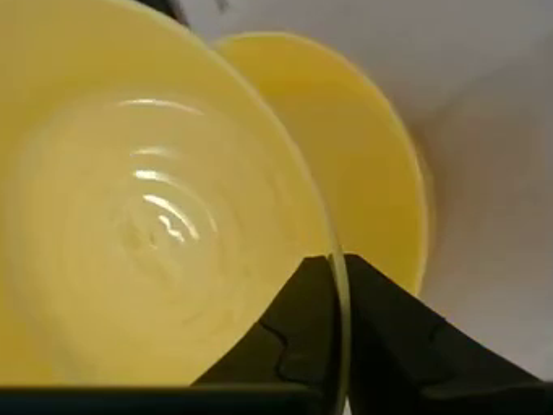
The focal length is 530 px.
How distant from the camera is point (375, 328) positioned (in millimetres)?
76

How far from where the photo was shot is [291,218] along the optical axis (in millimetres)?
129

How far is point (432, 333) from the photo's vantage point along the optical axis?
71 mm

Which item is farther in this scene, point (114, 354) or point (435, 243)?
point (435, 243)

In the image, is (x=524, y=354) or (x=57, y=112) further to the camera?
(x=524, y=354)

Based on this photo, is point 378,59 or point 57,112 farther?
point 378,59

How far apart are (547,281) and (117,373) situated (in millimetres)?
133

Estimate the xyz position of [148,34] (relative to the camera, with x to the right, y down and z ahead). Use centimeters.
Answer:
(-2.8, -3.8, 11.6)

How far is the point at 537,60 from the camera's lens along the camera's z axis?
0.521 feet

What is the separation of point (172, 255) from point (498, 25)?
124mm

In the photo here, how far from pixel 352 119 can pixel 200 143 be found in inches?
2.20

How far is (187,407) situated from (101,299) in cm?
12.4

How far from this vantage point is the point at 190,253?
0.142 m

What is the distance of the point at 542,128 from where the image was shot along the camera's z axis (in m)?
0.160

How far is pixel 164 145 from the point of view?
138 mm

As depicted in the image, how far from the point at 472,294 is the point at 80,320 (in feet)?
0.411

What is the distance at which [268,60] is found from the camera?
0.572 feet

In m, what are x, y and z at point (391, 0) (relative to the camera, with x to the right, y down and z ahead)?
(0.041, -0.074, 0.184)

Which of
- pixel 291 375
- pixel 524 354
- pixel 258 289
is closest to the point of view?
pixel 291 375

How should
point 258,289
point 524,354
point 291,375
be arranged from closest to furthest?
point 291,375 → point 258,289 → point 524,354

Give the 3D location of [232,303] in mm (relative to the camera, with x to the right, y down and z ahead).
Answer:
(-11, 25, 140)

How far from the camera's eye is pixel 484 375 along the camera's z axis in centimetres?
6.1

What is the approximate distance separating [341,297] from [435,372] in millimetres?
28
